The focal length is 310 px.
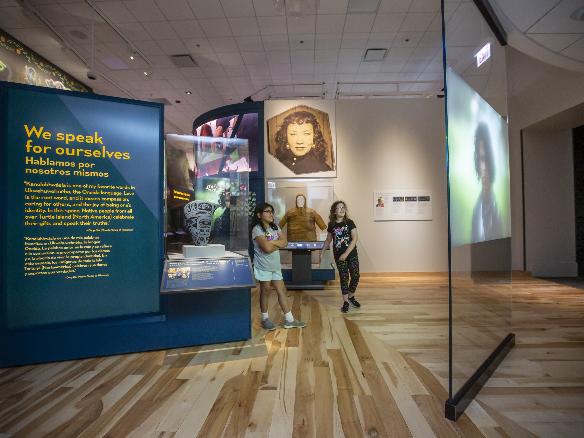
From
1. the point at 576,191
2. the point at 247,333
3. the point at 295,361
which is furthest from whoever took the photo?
the point at 576,191

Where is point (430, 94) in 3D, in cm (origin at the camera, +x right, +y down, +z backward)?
(303, -272, -667)

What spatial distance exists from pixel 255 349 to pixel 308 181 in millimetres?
3683

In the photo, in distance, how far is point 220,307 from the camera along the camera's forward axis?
292 cm

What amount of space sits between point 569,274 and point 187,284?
7.28 m

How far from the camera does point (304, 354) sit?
2.64 m

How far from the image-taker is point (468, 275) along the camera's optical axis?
6.24 feet

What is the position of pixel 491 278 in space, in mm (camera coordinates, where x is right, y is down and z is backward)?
(1446, 430, -2205)

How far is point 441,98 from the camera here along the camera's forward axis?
6.29 meters

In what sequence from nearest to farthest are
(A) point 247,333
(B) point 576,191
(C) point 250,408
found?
(C) point 250,408 < (A) point 247,333 < (B) point 576,191

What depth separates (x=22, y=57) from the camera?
19.8 ft

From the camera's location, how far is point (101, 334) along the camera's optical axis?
2.66m

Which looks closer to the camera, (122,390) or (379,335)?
(122,390)

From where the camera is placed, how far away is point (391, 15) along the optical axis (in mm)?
5144

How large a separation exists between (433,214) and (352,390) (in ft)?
16.5

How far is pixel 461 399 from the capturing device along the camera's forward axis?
5.69 ft

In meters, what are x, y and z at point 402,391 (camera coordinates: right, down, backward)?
(0.72, 1.13, -1.99)

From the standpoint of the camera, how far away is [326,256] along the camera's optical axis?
5.55 metres

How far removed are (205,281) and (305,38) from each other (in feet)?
16.9

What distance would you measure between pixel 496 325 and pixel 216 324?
2373 mm

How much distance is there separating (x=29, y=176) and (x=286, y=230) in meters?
3.88

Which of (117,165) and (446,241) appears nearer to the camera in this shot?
(117,165)

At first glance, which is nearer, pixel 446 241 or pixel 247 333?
pixel 247 333
